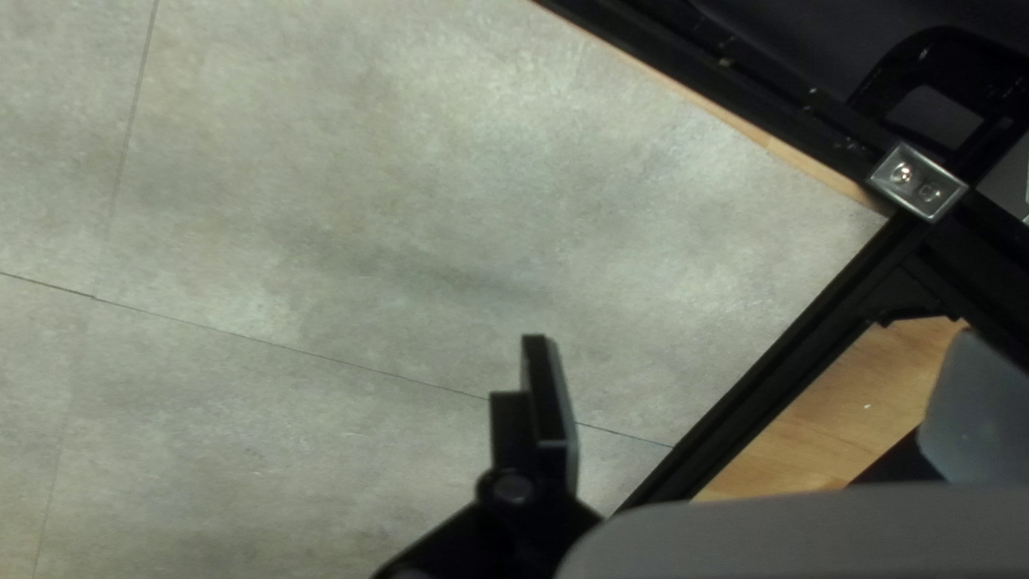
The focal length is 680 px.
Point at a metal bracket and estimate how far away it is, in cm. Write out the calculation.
Location: (919, 183)
Edges: (882, 160), (950, 207)
Apparent size = sqrt((950 - 882)^2 + (207 - 160)^2) = 83 px
True size ≈ 3.3 cm
Distance = focal length * true size / apparent size = 680 * 3.3 / 83 = 27.0 cm
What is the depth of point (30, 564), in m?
0.359
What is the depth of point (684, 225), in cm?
29.1
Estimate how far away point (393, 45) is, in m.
0.223
